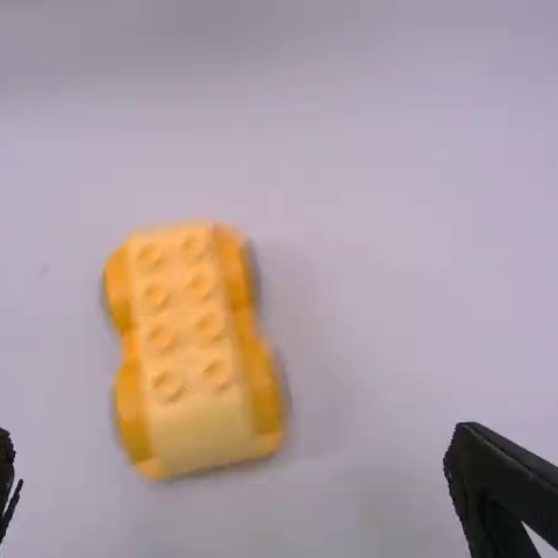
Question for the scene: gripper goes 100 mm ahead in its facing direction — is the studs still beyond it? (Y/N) N
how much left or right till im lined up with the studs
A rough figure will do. 7 mm left
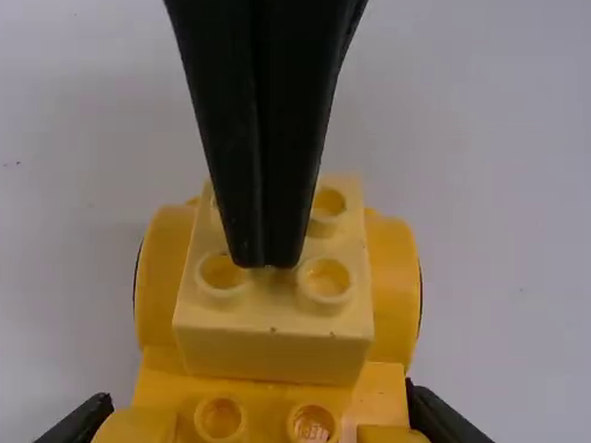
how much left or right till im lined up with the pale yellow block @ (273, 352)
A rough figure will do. 2 mm right
